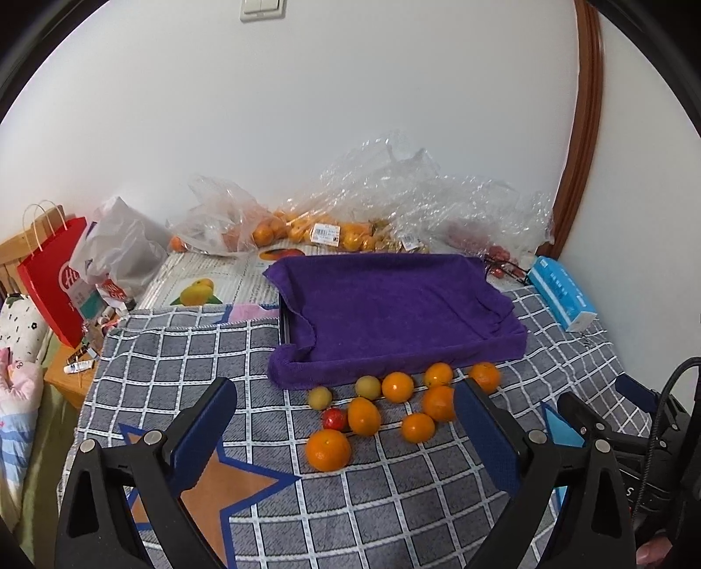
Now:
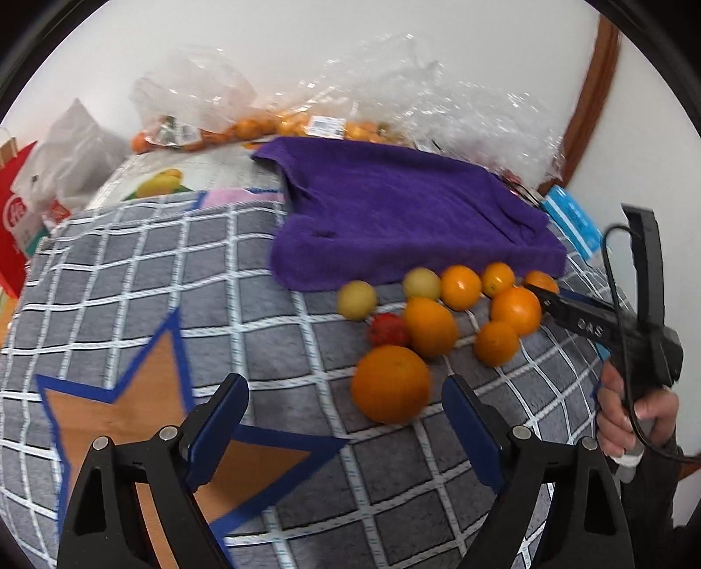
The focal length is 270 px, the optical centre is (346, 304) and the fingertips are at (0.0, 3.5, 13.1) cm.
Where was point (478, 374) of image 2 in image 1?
[400, 447]
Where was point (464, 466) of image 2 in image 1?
[370, 504]
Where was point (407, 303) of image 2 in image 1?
[351, 401]
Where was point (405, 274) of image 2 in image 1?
[357, 379]
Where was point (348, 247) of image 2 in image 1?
[312, 367]
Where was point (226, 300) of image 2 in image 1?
[243, 393]
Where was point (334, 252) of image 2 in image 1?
[303, 371]
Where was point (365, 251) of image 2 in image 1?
[322, 370]
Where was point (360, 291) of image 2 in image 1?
[320, 394]
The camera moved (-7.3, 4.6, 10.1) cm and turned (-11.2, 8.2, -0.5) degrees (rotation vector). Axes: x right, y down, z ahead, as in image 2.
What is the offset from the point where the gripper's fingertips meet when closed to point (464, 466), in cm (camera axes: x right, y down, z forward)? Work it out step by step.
In image 1: (370, 504)
Lens distortion: too large to triangulate
Depth ~ 11.8 cm
Right of the camera ~ 6.5 cm
Down from the camera ~ 8.9 cm
Offset = (right, down, depth) - fingertips = (6.5, 8.9, 11.8) - (0.0, 3.5, 13.1) = (6.5, 5.4, -1.3) cm
If I closed now, would that point be between the fingertips? no
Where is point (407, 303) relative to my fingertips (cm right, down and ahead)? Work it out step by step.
In image 1: (351, 401)
Lens distortion: small
Corrected for the turn = (351, 401) rotated by (11.2, -8.2, 0.5) degrees = (312, 345)
Shift in x = 312 - 407 = -95 px
Pixels from centre = 312 - 346 = -34 px
Depth = (focal length * move right - pixels from centre * move ahead) / shift = (270 * (-7.3) - (-34) * 10.1) / (-95) = (-1971 - (-343.4)) / (-95) = -1627.6 / (-95) = 17.1 cm
Right of the camera = (x - centre x) * depth / focal length = (407 - 346) * 17.1 / 270 = 3.9 cm
Down from the camera = (y - centre y) * depth / focal length = (303 - 304) * 17.1 / 270 = -0.1 cm
Offset = (right, down, depth) - fingertips = (3.9, -0.1, 17.1) - (0.0, 3.5, 13.1) = (3.9, -3.6, 4.0) cm
If I closed now, would that point be between the fingertips? no
